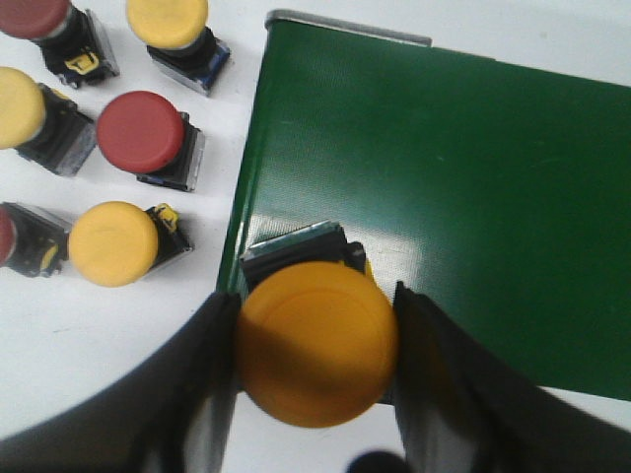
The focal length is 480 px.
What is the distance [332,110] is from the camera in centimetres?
23.0

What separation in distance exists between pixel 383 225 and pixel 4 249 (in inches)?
6.67

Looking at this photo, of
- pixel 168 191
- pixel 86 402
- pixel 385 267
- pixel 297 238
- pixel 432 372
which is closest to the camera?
pixel 86 402

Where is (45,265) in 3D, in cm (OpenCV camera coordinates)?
(-14.0, 2.6, 25.3)

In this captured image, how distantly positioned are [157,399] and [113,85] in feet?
0.879

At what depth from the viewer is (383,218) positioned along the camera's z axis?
0.745 ft

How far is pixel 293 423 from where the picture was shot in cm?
10.9

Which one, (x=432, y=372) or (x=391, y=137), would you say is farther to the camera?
(x=391, y=137)

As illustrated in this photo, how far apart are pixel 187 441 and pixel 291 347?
34mm

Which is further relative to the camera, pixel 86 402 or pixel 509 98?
pixel 509 98

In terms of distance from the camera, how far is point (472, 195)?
230 mm

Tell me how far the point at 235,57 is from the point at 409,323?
23.4cm

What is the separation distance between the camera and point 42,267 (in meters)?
0.251

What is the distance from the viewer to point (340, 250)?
149 mm

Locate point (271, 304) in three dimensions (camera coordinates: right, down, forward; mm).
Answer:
(-10, 21, 111)

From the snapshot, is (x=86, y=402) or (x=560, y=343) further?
(x=560, y=343)

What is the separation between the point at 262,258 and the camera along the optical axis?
0.144m

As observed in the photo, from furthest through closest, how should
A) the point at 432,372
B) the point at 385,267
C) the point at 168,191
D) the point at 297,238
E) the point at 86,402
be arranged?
the point at 168,191 > the point at 385,267 > the point at 297,238 > the point at 432,372 > the point at 86,402

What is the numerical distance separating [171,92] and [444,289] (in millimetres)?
198

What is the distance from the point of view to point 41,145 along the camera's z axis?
0.250 metres

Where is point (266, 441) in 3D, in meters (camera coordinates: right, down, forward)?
(-0.029, 0.132, 0.284)

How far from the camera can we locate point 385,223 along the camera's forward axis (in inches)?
8.93

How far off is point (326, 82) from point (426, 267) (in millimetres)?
99
